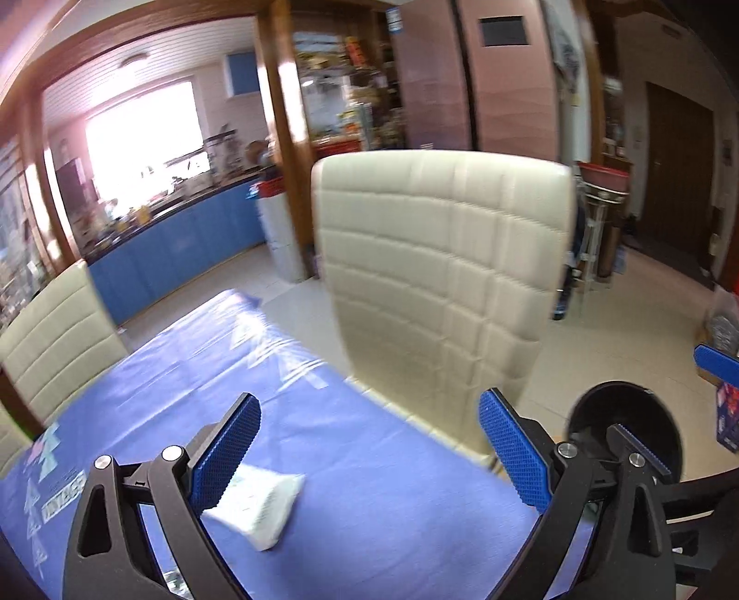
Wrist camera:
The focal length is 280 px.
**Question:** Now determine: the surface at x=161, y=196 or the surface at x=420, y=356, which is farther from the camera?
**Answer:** It's the surface at x=161, y=196.

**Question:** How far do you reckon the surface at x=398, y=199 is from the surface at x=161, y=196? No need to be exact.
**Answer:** Looks like 319 cm.

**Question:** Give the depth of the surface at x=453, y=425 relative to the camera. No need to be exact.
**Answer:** Depth: 49 cm.

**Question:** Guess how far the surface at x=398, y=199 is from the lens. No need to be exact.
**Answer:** It's about 35 cm away.

